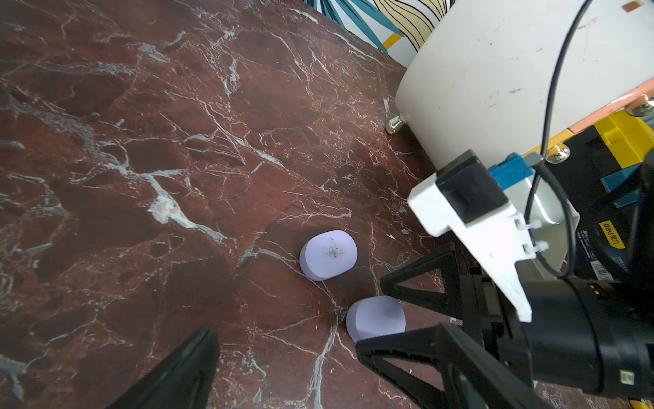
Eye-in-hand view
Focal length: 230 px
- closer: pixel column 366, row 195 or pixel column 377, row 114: Pixel column 366, row 195
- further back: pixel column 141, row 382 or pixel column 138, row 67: Pixel column 138, row 67
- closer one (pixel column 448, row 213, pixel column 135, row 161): Pixel column 448, row 213
